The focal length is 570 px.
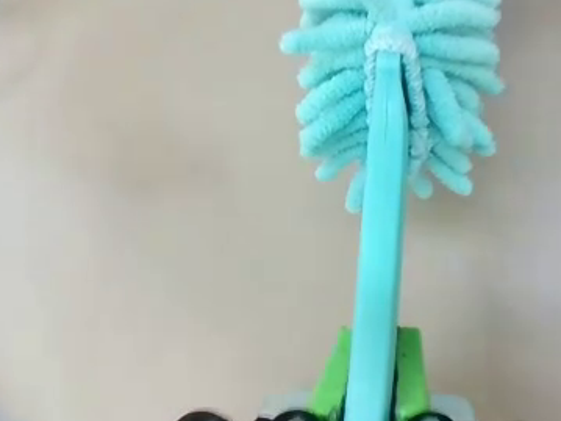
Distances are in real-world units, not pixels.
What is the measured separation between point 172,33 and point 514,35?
26.2cm

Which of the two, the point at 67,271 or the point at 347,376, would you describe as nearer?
the point at 347,376

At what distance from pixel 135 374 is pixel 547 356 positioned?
28.9 cm

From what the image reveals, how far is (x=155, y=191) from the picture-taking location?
1.374 feet

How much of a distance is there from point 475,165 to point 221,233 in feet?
0.569

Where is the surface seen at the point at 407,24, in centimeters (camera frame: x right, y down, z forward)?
(3.4, -5.1, 14.7)

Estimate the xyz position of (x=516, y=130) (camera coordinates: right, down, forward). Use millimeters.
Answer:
(126, -43, 285)

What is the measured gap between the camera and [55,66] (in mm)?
514

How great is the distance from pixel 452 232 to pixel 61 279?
1.090 feet

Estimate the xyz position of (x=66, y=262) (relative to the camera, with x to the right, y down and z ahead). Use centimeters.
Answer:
(-18.4, 4.5, 46.8)

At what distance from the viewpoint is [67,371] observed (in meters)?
0.451

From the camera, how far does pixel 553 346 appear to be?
0.261 meters

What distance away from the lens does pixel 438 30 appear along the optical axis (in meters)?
0.150

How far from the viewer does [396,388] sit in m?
0.112

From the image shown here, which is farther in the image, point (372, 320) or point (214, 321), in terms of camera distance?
point (214, 321)

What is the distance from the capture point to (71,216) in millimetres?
471

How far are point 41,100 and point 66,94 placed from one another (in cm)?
4.0

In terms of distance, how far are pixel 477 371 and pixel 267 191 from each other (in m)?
0.170

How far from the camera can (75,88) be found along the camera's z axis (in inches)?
19.32

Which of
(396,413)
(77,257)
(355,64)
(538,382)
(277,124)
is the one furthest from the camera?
(77,257)

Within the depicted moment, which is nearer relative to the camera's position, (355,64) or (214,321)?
(355,64)

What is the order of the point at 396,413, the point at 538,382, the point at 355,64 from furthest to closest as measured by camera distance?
1. the point at 538,382
2. the point at 355,64
3. the point at 396,413

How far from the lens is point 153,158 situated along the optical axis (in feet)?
1.393
